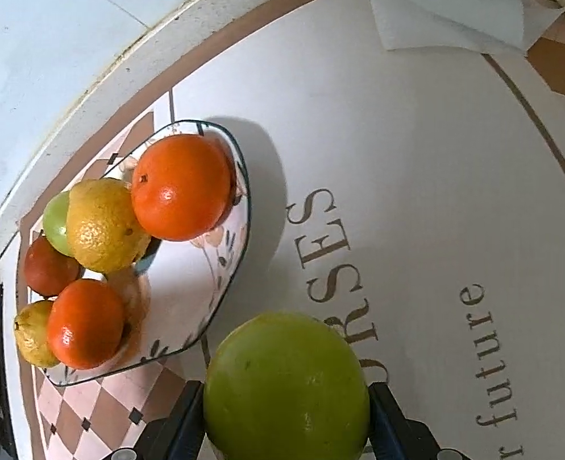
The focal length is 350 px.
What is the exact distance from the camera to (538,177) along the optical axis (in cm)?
14.1

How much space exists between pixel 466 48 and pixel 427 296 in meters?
0.157

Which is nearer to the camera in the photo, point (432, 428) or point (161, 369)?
point (432, 428)

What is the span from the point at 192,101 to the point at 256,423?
26.6 cm

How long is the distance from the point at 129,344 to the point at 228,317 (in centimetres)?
8.0

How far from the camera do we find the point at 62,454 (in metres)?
0.260

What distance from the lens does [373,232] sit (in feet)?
0.573

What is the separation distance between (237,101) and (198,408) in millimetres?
220

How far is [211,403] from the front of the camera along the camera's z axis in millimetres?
92

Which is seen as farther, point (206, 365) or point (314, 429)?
point (206, 365)

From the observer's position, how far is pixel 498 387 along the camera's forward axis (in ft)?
0.404

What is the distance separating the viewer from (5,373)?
1.232 ft

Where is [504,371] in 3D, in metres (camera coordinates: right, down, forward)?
(0.100, 0.058, 0.124)

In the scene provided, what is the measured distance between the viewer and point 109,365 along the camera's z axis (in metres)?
0.213

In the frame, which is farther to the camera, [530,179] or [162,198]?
[162,198]

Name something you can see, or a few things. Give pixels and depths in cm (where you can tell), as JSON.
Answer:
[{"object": "white napkin", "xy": [453, 9]}, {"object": "dark red fruit", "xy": [49, 266], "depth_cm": 24.8}, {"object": "green apple", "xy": [288, 402], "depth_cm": 8.3}, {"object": "patterned plate", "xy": [225, 259]}, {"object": "printed tablecloth", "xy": [458, 197], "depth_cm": 15.8}]

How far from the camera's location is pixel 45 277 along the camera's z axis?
0.248 metres

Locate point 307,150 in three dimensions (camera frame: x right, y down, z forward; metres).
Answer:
(0.015, -0.048, 0.209)
